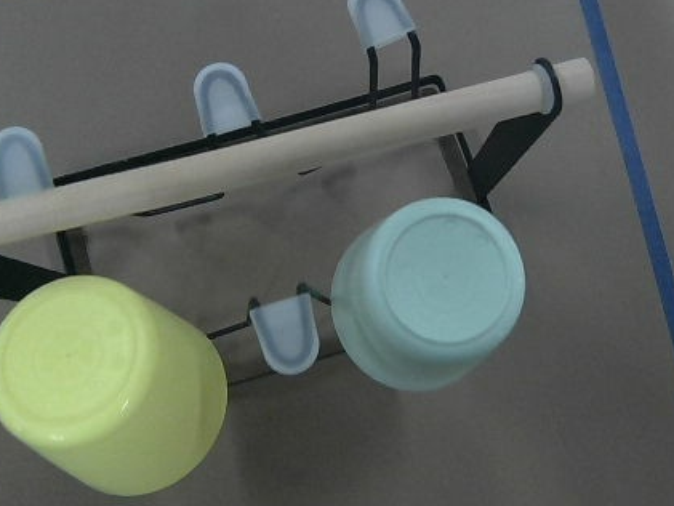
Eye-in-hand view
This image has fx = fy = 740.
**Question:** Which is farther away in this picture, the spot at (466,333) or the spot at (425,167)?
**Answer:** The spot at (425,167).

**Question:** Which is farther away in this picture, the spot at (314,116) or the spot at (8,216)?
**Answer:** The spot at (314,116).

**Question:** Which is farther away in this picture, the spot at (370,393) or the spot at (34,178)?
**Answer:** The spot at (370,393).

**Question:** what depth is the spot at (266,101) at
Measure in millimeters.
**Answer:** 431 mm.

